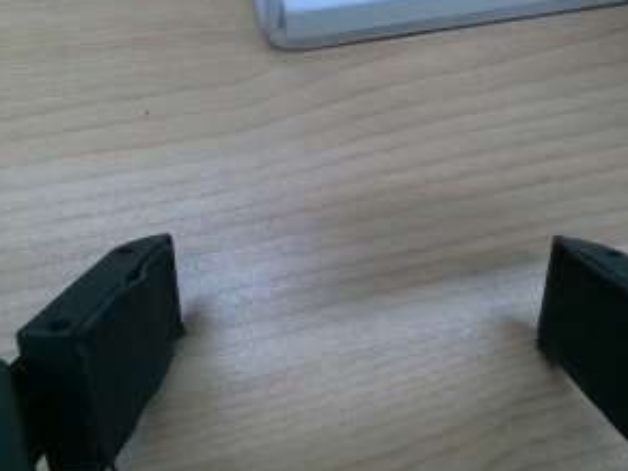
Q1. Is the grey base tray near x=458, y=3 nearer than 4.3 inches to the camera or not?
A1. no

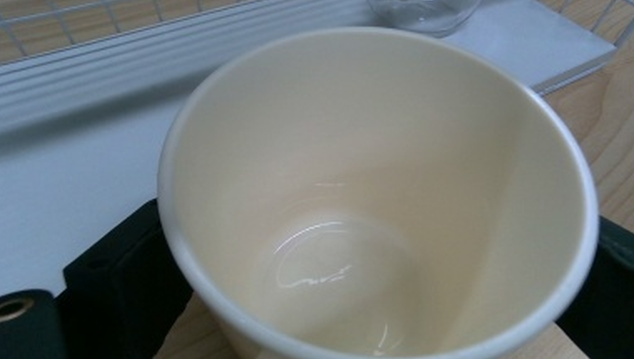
Q2. Is the cup near x=382, y=194 nearer than 7.3 inches to the camera or not?
A2. yes

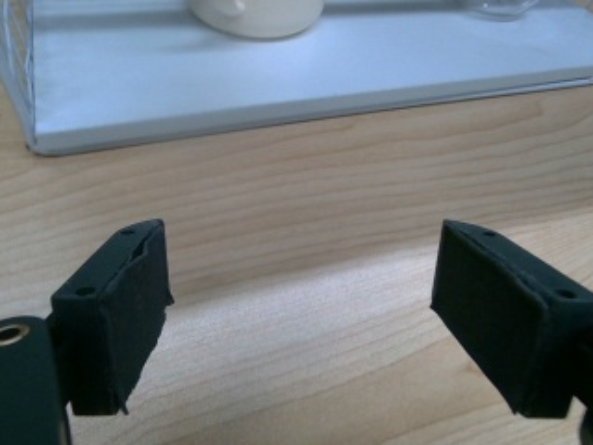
Q3. Is the surface at x=117, y=214 nearer than 3 inches to the camera or not?
A3. no

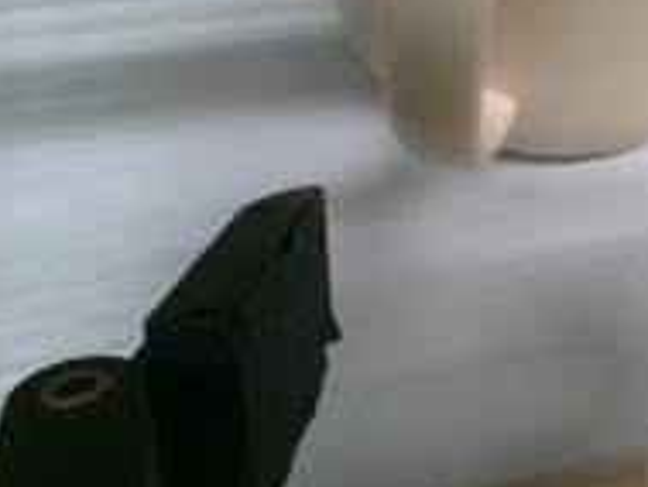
Q4. Is the surface at x=180, y=358 nearer than 6 inches to the camera or not?
A4. yes

